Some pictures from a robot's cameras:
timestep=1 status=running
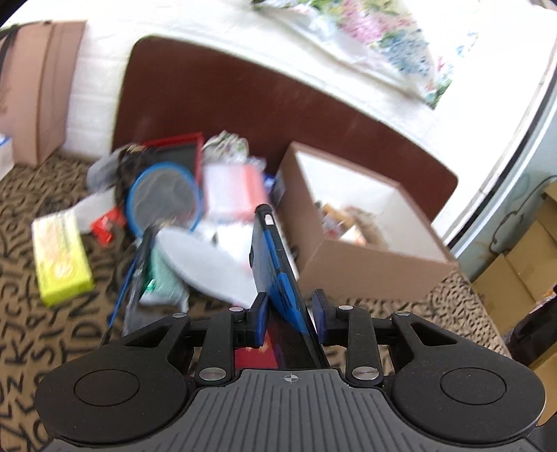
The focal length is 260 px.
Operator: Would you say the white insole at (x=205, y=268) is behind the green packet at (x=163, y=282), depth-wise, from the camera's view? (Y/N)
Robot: Y
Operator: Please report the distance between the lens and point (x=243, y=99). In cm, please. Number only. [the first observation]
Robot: 41.3
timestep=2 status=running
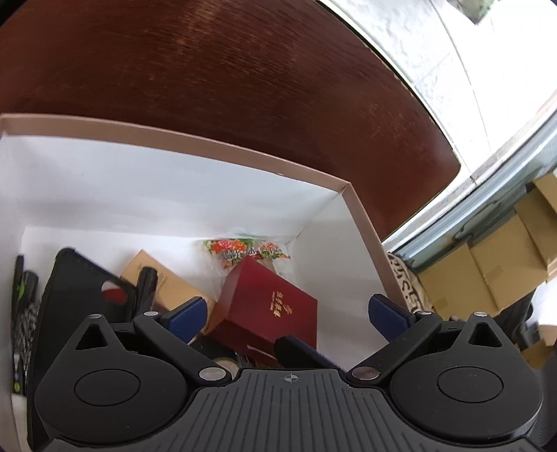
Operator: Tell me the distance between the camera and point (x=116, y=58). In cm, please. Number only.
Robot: 9.0
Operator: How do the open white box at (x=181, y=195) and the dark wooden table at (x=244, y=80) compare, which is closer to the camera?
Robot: dark wooden table
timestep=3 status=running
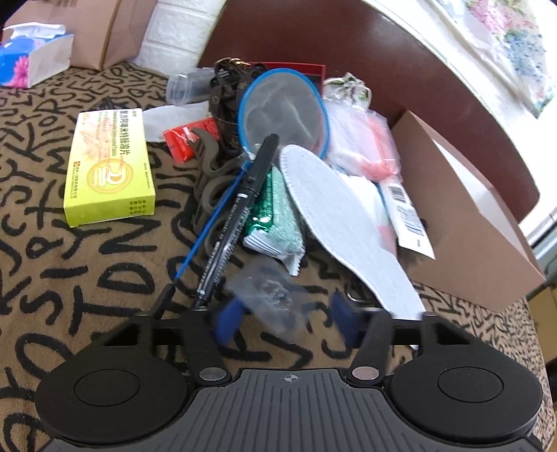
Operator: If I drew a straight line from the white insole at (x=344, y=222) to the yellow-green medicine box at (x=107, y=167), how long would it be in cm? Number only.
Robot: 18.4
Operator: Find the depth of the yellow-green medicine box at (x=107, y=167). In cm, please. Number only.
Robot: 14.6
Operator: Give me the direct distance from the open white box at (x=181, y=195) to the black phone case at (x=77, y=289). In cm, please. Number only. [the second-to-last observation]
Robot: 10.5
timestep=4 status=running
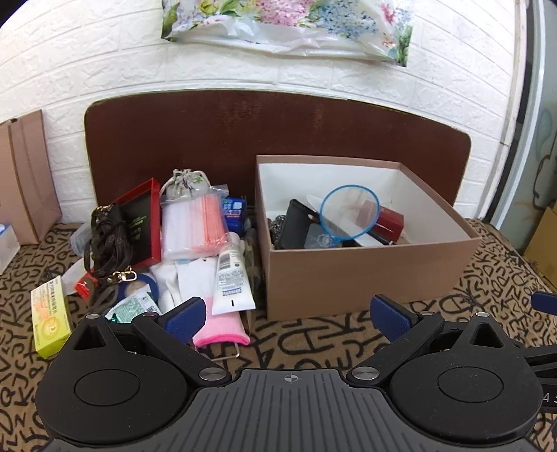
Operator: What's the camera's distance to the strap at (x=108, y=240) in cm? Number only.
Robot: 28.6
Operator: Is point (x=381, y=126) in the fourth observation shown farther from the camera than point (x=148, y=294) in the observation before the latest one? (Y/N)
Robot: Y
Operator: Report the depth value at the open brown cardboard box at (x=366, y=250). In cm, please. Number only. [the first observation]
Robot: 31.8
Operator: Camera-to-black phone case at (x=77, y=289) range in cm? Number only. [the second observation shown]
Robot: 11.9
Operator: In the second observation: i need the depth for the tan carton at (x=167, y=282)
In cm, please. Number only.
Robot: 18.5
